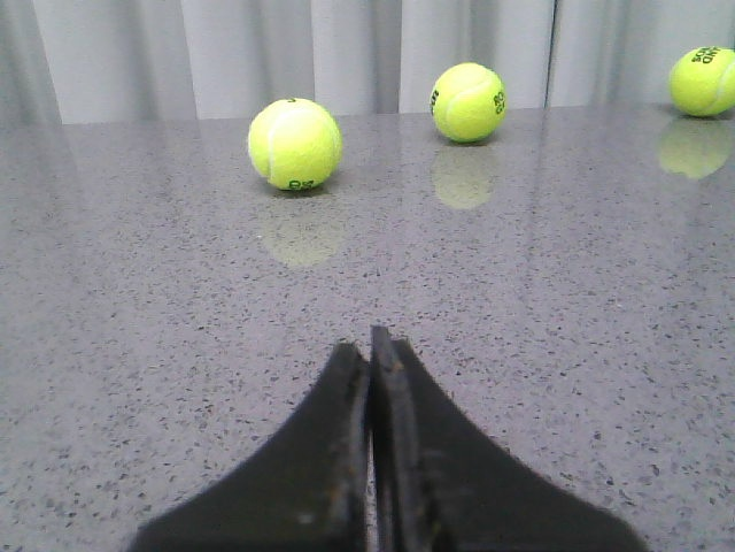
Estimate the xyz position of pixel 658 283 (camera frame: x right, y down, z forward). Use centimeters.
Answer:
(14.5, 1.6, 28.3)

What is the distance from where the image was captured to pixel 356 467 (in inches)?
3.02

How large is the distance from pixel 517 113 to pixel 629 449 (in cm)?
48.0

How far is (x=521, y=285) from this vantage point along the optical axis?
0.288m

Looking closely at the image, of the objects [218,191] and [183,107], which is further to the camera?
[183,107]

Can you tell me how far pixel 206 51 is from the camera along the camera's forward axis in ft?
2.017

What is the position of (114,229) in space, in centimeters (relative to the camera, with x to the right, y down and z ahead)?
(-17.1, -1.4, 38.1)

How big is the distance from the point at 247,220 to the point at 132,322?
12.6 centimetres

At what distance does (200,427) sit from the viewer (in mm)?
209

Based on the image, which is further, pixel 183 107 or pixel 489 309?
pixel 183 107

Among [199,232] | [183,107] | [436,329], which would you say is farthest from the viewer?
[183,107]

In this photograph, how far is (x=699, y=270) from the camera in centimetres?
29.3

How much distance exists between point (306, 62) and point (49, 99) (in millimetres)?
298

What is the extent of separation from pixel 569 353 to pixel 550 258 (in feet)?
0.288

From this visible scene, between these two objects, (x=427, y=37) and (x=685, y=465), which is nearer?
(x=685, y=465)

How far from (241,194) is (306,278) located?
0.486 feet

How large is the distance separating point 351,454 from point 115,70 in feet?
2.172

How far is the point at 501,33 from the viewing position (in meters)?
0.616

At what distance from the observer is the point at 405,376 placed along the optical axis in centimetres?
10.1

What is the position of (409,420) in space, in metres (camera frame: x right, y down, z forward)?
(0.006, 0.026, 0.085)

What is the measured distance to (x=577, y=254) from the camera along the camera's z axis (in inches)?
12.40

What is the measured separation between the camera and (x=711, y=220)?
346 millimetres

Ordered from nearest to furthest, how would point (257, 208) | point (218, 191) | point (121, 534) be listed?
point (121, 534) < point (257, 208) < point (218, 191)
